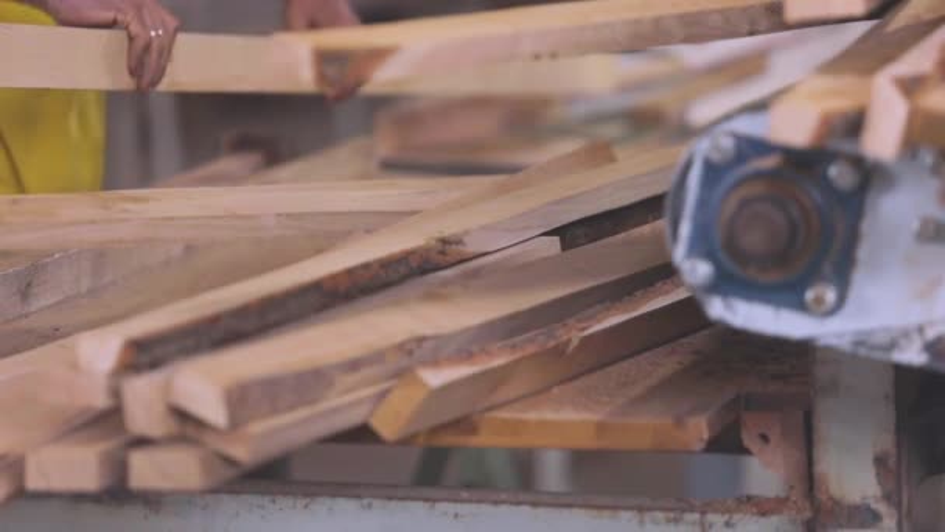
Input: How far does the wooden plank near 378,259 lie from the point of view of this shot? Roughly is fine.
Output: 1.7 m
